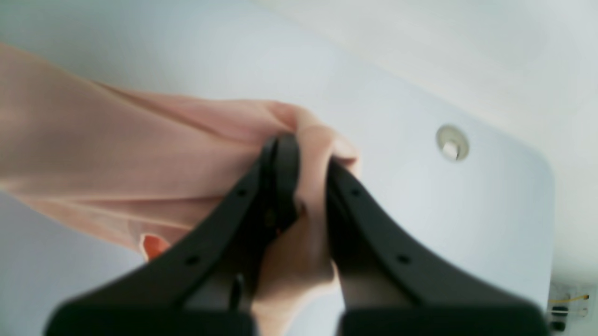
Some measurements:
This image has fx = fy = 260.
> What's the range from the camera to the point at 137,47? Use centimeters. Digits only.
38.6
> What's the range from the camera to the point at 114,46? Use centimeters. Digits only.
37.8
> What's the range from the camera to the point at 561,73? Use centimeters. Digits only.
43.3
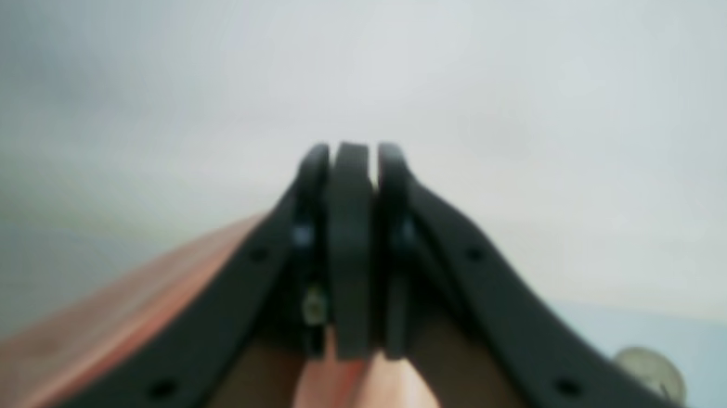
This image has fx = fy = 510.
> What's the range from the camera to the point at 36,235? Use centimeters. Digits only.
64.9
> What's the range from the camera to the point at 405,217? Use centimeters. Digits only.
9.3
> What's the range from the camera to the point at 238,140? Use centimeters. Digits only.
62.2
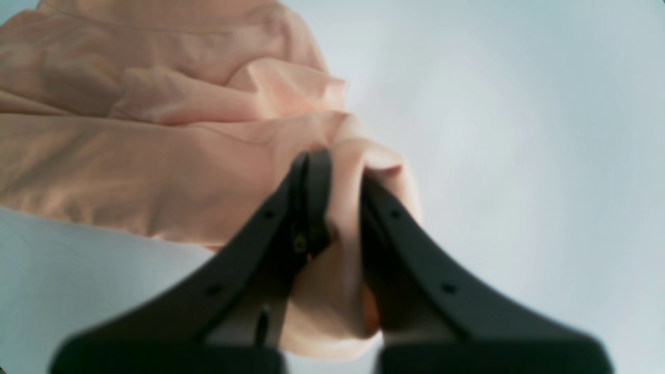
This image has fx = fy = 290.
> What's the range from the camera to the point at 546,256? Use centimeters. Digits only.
23.1
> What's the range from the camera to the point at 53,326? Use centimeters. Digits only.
20.0
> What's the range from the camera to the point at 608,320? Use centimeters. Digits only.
22.6
